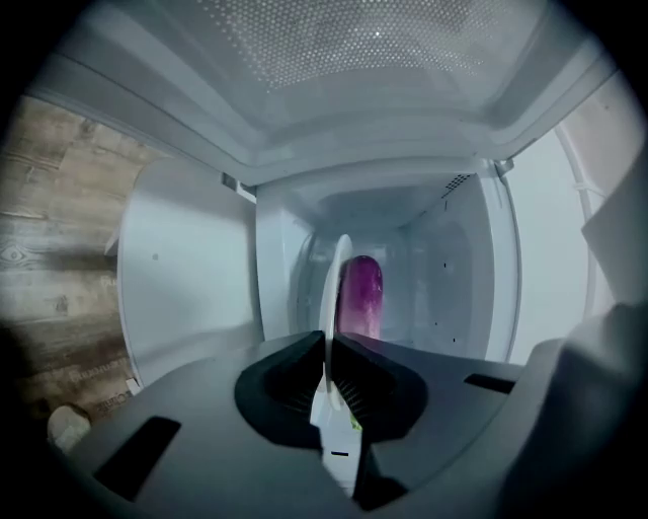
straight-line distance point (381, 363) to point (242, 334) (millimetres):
110
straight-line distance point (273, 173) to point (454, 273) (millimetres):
237
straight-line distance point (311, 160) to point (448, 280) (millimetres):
231
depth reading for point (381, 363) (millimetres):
61
